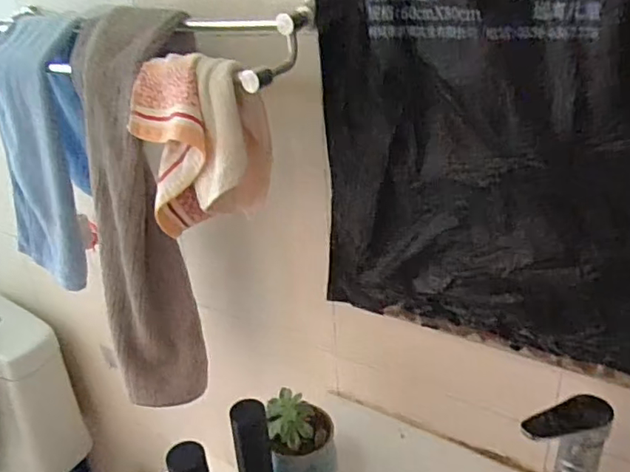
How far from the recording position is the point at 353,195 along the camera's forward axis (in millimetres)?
671

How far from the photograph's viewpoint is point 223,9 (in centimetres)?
229.3

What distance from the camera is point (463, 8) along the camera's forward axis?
20.62 inches

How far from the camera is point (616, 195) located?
522 mm

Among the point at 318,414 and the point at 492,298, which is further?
the point at 318,414

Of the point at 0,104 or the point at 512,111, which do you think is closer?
the point at 512,111

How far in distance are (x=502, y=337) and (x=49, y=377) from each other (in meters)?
1.050

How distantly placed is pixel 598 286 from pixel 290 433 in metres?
0.375

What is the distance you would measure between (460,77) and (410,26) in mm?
68

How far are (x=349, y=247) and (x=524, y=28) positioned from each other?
0.308 metres

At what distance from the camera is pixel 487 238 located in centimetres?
60.7

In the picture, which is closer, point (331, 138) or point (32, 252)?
point (331, 138)

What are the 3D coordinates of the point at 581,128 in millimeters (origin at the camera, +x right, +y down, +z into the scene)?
(233, -93, 518)

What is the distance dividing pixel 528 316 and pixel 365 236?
0.657 feet

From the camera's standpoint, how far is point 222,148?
1.851 ft

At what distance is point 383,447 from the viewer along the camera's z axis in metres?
0.753

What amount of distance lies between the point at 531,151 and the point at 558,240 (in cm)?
9.1

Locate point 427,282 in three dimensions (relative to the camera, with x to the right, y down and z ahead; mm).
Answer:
(130, 55, 671)

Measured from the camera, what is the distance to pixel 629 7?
0.462 meters

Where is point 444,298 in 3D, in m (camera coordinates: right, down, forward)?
(0.149, 0.073, 0.667)

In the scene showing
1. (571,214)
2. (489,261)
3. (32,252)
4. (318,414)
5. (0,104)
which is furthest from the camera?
(32,252)

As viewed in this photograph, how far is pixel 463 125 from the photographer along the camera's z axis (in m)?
0.573

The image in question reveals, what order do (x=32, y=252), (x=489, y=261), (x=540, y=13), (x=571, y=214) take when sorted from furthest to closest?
(x=32, y=252)
(x=489, y=261)
(x=571, y=214)
(x=540, y=13)
